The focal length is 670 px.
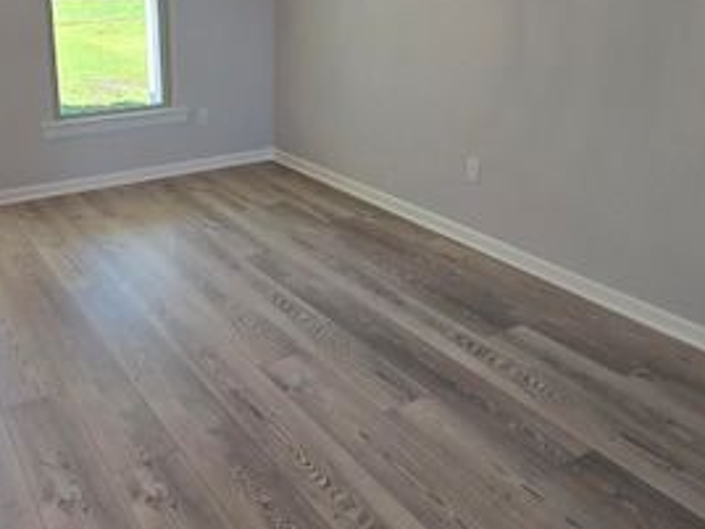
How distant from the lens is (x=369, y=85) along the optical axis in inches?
157

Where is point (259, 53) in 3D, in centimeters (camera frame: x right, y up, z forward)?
(-68, 153, 459)

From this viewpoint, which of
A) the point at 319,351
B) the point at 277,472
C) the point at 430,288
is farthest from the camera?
the point at 430,288

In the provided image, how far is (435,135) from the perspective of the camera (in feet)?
12.1

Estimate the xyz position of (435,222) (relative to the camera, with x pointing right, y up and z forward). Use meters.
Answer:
(0.42, 0.27, 3.84)

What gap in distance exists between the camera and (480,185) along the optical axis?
3548mm

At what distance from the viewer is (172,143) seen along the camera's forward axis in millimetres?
4443

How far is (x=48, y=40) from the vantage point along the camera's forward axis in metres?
3.63

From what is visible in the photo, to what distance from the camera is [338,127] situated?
14.2 ft

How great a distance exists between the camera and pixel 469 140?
3.53m

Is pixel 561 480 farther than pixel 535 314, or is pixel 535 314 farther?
pixel 535 314

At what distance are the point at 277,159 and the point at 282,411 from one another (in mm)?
2966

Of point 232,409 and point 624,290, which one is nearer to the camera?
point 232,409

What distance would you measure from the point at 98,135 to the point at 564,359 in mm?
2989

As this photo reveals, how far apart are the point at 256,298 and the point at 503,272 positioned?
47.6 inches

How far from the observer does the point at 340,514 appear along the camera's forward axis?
6.34 ft

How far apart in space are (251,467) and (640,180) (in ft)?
6.31

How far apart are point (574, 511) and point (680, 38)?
5.66 feet

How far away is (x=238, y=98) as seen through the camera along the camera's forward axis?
462 centimetres

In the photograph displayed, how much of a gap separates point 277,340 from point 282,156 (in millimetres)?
2506

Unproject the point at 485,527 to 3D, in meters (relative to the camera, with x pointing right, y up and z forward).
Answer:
(0.31, -0.65, 1.95)

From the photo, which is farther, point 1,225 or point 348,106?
point 348,106

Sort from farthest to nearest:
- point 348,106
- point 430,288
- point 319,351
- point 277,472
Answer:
1. point 348,106
2. point 430,288
3. point 319,351
4. point 277,472
